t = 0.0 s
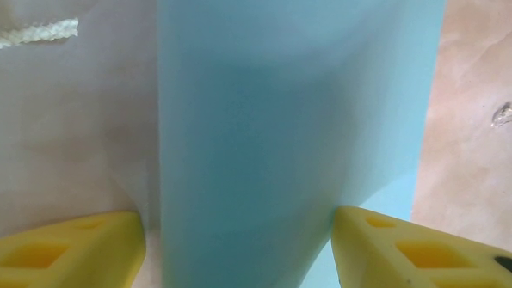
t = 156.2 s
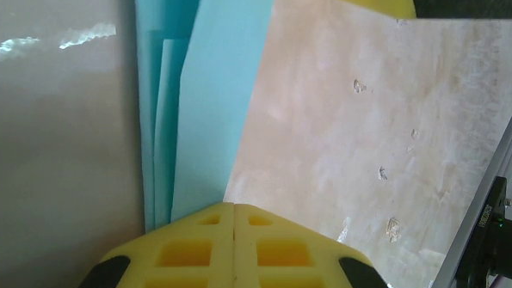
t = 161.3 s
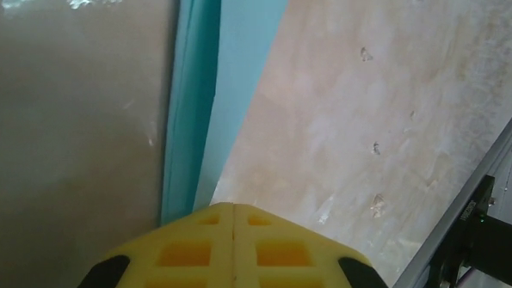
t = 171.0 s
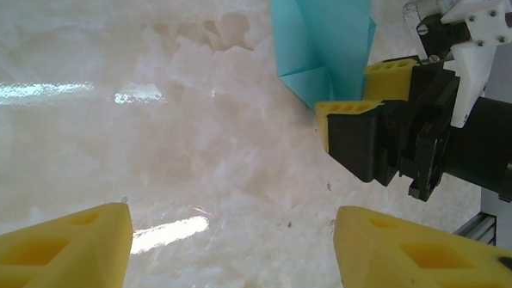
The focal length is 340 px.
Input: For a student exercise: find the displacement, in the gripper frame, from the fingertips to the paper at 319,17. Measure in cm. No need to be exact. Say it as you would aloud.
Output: Seven centimetres right / one centimetre up / twenty-one centimetres forward.
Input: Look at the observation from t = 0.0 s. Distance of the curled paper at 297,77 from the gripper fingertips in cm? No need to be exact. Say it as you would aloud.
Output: Four centimetres.
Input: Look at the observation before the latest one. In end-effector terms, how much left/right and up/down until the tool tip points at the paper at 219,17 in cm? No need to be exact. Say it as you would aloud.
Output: Zero centimetres left / five centimetres up.
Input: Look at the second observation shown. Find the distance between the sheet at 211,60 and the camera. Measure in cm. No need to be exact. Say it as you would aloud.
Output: Eight centimetres.
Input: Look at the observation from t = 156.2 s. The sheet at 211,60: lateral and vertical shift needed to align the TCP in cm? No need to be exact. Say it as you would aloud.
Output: One centimetre left / five centimetres up.
